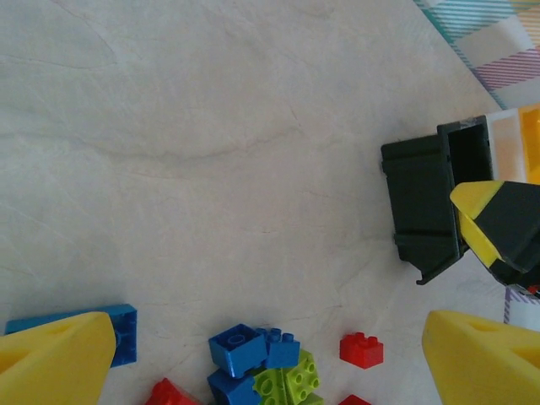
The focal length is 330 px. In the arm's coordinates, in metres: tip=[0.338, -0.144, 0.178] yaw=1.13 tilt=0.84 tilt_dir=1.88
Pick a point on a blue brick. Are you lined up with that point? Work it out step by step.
Blue brick: pixel (239, 348)
Spot straight below the gripper: (114, 274)
Offset right in the picture ≈ 0.076 m
Offset up in the picture ≈ -0.056 m
Picture right, in the arm's axes = (cos(yaw), sin(yaw)) = (cos(1.13), sin(1.13)) = (0.427, 0.904)
Picture up, in the arm's axes = (-sin(yaw), cos(yaw)) = (-0.904, 0.427)
Move = offset right × picture right + offset up × picture up = 0.076 × (0.427, 0.904) + (-0.056) × (-0.904, 0.427) = (0.083, 0.045) m
Target = tip + move = (0.338, -0.144) + (0.083, 0.045) = (0.421, -0.099) m
Length of the move = √(0.083² + 0.045²) = 0.094 m
Lined up (within 0.02 m)? 0.094 ≥ 0.02, so no
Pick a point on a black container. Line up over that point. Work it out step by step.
Black container: pixel (424, 168)
Spot straight below the gripper: (114, 274)
Offset right in the picture ≈ 0.290 m
Offset up in the picture ≈ 0.091 m
Picture right, in the arm's axes = (cos(yaw), sin(yaw)) = (cos(1.13), sin(1.13)) = (0.427, 0.904)
Picture up, in the arm's axes = (-sin(yaw), cos(yaw)) = (-0.904, 0.427)
Move = offset right × picture right + offset up × picture up = 0.290 × (0.427, 0.904) + 0.091 × (-0.904, 0.427) = (0.042, 0.301) m
Target = tip + move = (0.338, -0.144) + (0.042, 0.301) = (0.380, 0.157) m
Length of the move = √(0.042² + 0.301²) = 0.304 m
Lined up to begin with (within 0.02 m)? 0.304 ≥ 0.02, so no
